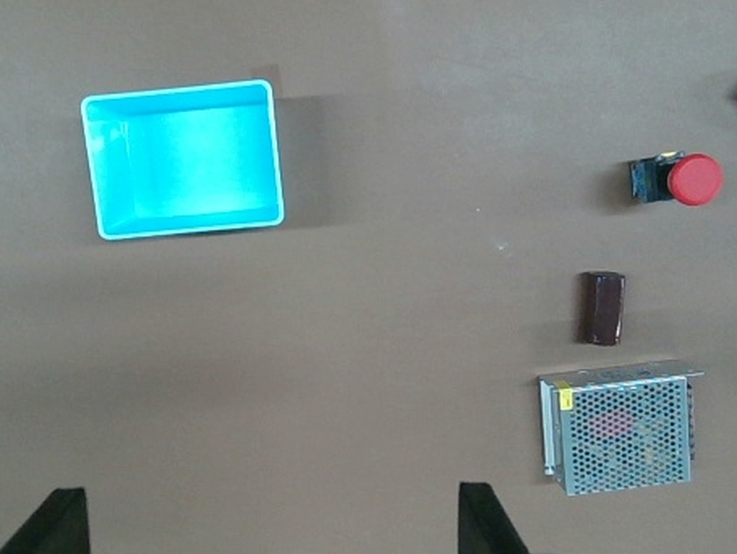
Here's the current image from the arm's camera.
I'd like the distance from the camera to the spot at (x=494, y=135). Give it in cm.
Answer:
54.0
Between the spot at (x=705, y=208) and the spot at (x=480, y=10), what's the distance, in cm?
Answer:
25.9
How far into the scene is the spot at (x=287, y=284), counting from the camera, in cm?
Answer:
54.9
